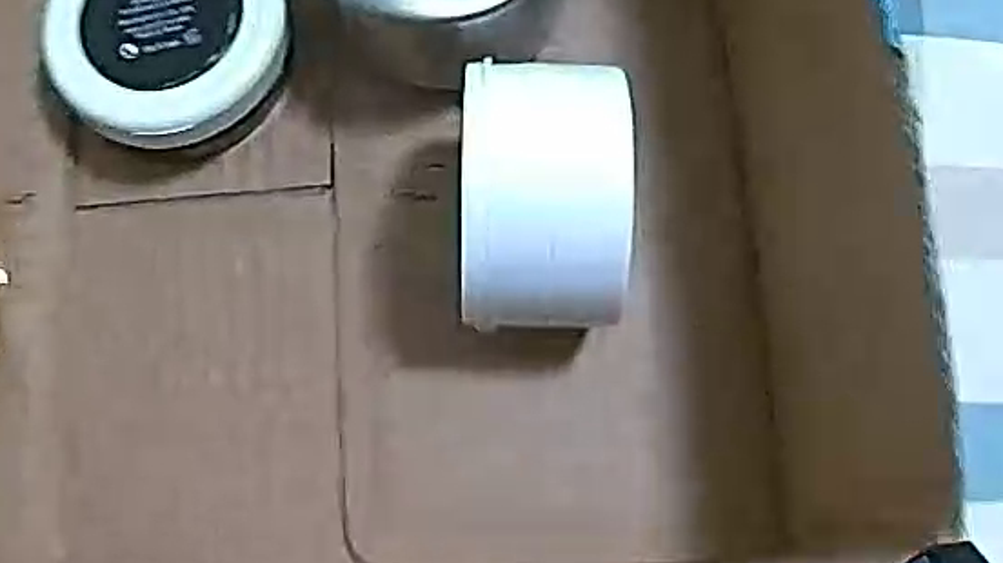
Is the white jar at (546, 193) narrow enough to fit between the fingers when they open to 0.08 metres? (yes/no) Yes.
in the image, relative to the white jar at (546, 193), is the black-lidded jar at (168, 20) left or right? Left.
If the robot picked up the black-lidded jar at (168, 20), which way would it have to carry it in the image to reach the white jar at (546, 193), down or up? Down.
